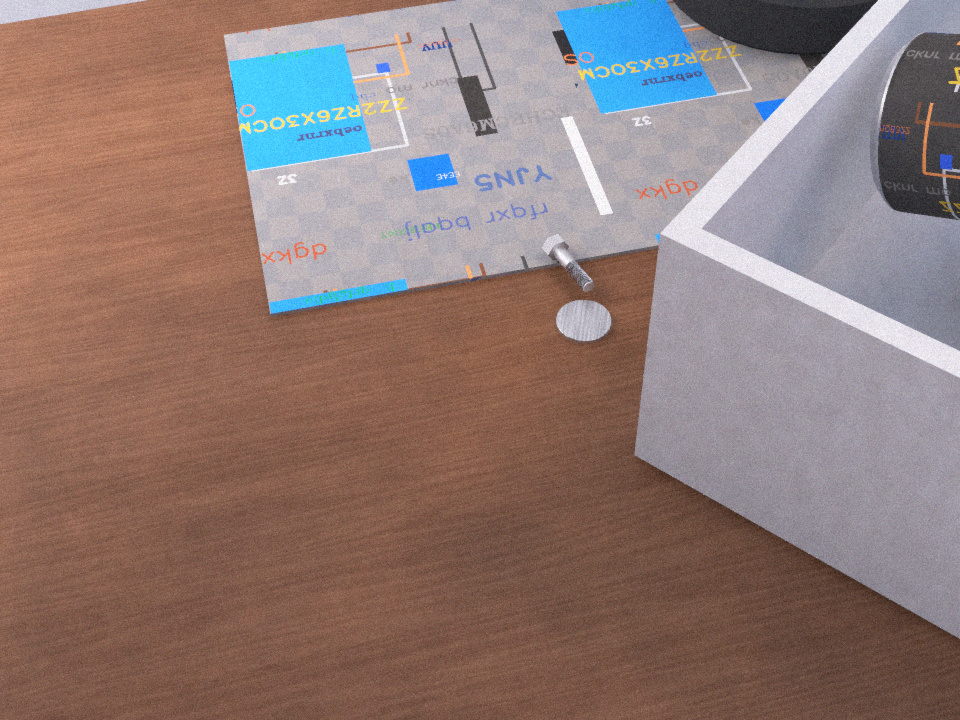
Can you estimate how wide the coin located at (583,321) actually is in mm? Leave out the unit.
=> 23
Say the depth of the bolt located at (567,261). Answer in mm. Leave out the unit.
=> 576
Find the depth of the coin located at (583,321). Answer in mm. Leave out the unit.
=> 562
